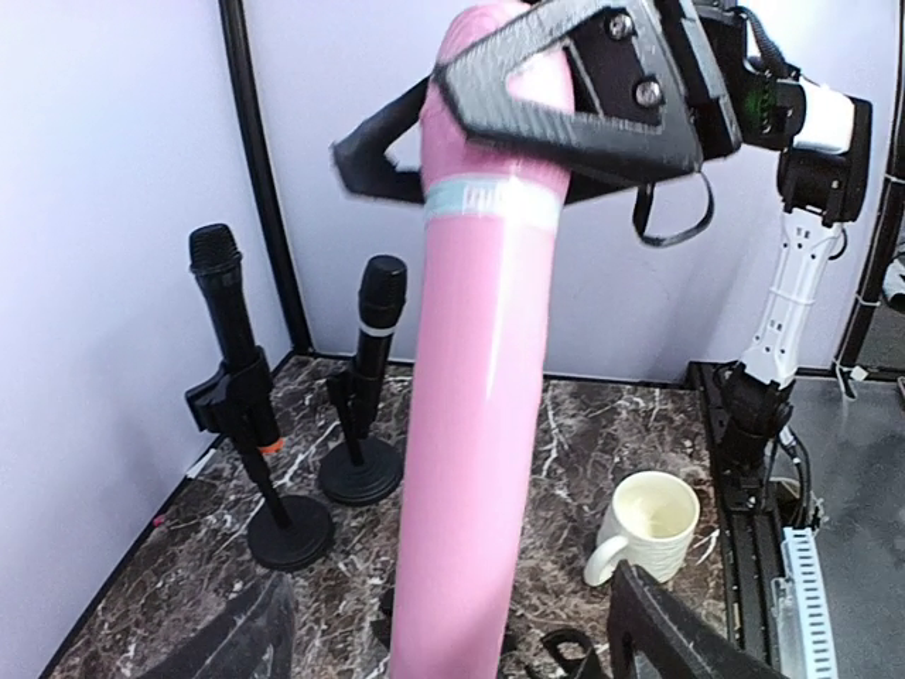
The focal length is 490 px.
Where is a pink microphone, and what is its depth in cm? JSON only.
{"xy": [495, 201], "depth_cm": 11.0}
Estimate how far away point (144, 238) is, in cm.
55.8
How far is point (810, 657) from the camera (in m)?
0.313
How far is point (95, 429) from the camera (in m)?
0.492
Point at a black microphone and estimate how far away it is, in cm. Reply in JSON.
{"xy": [382, 293], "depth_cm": 43.2}
